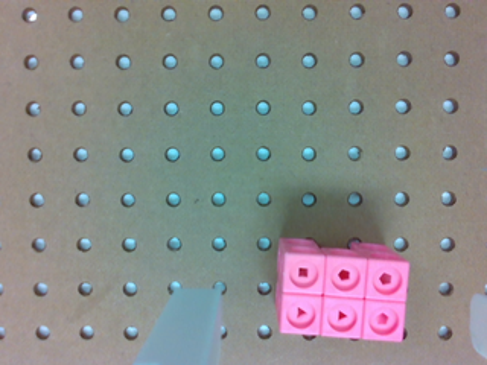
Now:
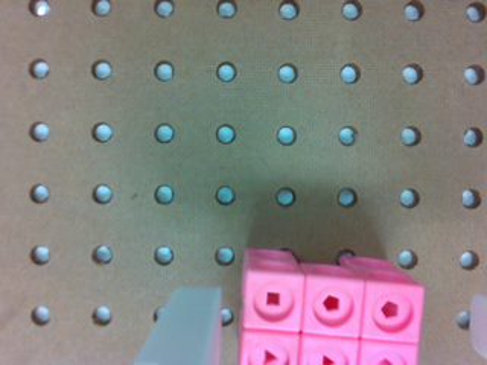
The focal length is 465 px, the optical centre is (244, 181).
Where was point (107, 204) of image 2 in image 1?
[177, 207]
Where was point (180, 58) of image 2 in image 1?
[229, 98]
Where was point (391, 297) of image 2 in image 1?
[386, 270]
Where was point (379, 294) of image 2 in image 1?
[378, 268]
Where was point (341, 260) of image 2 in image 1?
[351, 245]
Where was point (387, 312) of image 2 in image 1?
[383, 280]
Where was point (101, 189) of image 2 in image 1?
[172, 196]
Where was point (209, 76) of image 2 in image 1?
[250, 111]
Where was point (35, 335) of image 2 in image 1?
[126, 303]
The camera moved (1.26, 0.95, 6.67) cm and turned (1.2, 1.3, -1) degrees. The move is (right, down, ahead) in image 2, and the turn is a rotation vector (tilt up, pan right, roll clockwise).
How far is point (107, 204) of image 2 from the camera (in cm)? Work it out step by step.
Match in image 1: (177, 207)
Lens distortion: small
With the camera's turn undone = (177, 207) rotated by (-1.2, -1.3, 1) degrees = (166, 216)
Shift in x = 166 - 107 = 59 px
Pixels from centre = 166 - 244 = -78 px
Depth = (focal length · move right - pixels from centre · move ahead) / shift = (465 · 1.26 - (-78) · 6.67) / 59 = (585.9 - (-520.26)) / 59 = 1106.16 / 59 = 18.7 cm
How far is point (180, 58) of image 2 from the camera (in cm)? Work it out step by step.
Match in image 1: (229, 98)
Lens distortion: small
With the camera's turn undone = (229, 98) rotated by (-1.2, -1.3, 1) degrees = (220, 108)
Shift in y = 108 - 58 = 50 px
Pixels from centre = 108 - 181 = -73 px
Depth = (focal length · move down - pixels from centre · move ahead) / shift = (465 · 0.95 - (-73) · 6.67) / 50 = (441.75 - (-486.91)) / 50 = 928.66 / 50 = 18.6 cm
